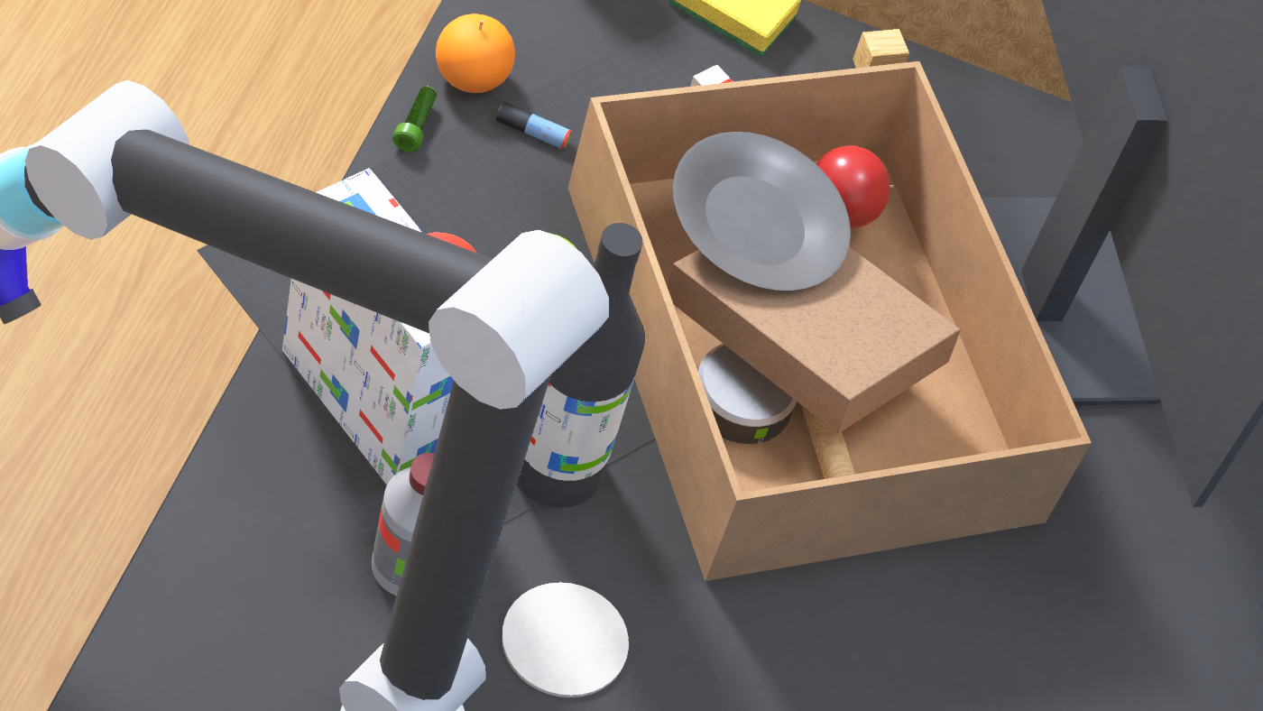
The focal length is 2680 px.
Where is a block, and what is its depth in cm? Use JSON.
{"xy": [880, 49], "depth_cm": 243.4}
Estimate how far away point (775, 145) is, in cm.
225.0
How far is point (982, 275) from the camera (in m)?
2.243
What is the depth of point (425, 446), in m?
2.086
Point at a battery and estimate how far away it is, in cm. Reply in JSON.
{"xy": [533, 125], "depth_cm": 233.6}
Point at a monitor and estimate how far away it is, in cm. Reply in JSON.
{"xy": [1163, 217], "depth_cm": 212.0}
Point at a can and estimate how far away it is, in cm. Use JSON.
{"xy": [743, 398], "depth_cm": 217.9}
